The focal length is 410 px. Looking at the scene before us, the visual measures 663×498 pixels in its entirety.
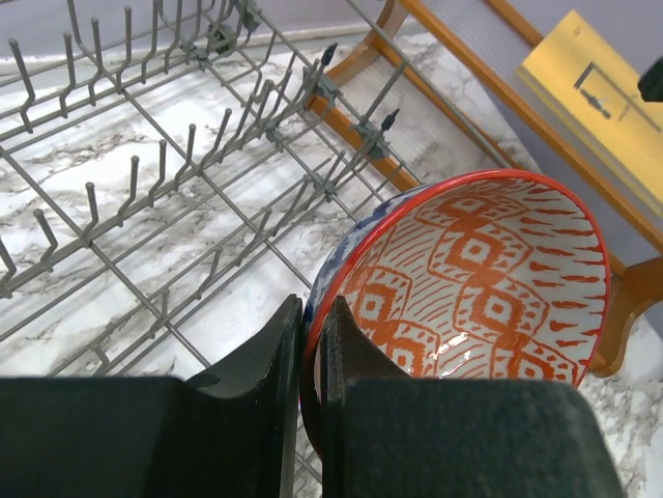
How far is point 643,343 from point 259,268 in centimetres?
55.3

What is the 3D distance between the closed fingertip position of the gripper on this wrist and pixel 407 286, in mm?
45

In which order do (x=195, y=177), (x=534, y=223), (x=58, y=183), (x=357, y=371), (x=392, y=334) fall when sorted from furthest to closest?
(x=195, y=177), (x=58, y=183), (x=392, y=334), (x=534, y=223), (x=357, y=371)

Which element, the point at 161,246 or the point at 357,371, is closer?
the point at 357,371

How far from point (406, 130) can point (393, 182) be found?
0.103 m

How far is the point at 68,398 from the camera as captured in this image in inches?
1.27

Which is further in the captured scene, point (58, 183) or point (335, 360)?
point (58, 183)

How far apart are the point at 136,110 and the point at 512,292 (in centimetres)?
39.1

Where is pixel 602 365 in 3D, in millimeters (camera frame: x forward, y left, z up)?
(483, -321, -133)

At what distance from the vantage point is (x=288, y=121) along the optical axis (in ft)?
1.549

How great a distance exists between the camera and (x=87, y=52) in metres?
0.370

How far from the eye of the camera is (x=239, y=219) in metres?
0.400

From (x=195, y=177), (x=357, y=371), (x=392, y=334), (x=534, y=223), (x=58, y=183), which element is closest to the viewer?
(x=357, y=371)

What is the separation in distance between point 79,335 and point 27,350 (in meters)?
0.033

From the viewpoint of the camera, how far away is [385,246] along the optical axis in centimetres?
15.9

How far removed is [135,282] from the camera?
13.39 inches

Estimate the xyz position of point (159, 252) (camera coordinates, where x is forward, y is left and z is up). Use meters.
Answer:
(0.357, 0.156, 0.002)

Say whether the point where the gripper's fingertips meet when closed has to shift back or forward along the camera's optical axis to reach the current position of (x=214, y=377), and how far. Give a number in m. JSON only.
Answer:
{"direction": "back", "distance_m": 0.073}

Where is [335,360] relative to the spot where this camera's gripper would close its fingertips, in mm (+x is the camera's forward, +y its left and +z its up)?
(-62, -7, -4)

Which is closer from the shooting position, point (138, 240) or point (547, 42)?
point (138, 240)

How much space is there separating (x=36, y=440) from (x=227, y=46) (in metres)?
0.491

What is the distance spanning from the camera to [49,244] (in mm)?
326

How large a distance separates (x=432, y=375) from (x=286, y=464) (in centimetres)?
13.0

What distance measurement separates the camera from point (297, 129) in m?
0.473

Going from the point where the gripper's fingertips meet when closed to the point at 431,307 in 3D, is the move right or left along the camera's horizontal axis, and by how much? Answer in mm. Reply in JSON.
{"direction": "right", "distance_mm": 50}

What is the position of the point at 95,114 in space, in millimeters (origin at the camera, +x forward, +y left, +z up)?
(349, 208, 121)

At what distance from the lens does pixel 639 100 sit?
0.449 metres
